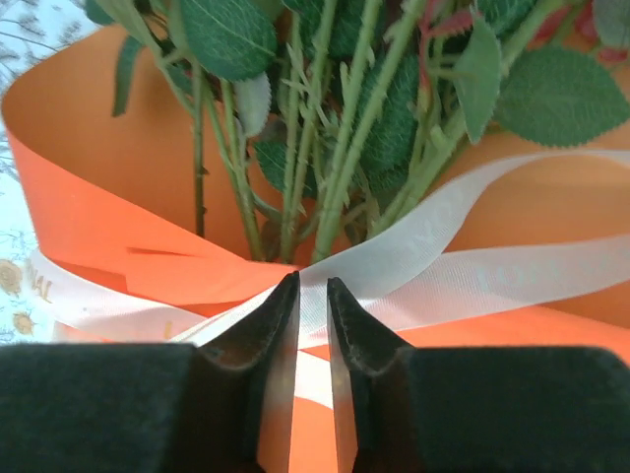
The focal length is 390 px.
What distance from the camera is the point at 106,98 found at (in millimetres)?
193

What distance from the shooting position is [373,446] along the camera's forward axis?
5.4 cm

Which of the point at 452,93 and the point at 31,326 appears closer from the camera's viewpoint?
the point at 452,93

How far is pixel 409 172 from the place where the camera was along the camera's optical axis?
0.436 feet

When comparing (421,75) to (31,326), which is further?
(31,326)

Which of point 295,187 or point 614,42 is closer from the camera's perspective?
point 614,42

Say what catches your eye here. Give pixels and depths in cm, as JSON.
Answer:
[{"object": "flowers", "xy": [335, 148], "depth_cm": 14.7}]

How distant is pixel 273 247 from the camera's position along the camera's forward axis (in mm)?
175

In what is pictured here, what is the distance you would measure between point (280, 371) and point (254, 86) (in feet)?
0.384

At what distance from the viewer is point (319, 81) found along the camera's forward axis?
14.2 centimetres

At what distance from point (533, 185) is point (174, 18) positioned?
0.515 ft

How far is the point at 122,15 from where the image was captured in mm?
155

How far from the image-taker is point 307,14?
0.139 metres

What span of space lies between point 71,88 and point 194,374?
0.204m

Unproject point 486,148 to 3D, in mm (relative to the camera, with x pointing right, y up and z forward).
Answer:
(70, 36, 158)

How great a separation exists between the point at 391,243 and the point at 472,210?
0.177ft

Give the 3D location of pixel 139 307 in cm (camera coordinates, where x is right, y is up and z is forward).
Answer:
(-7.7, -3.2, 16.7)

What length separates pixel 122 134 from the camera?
19.5 cm
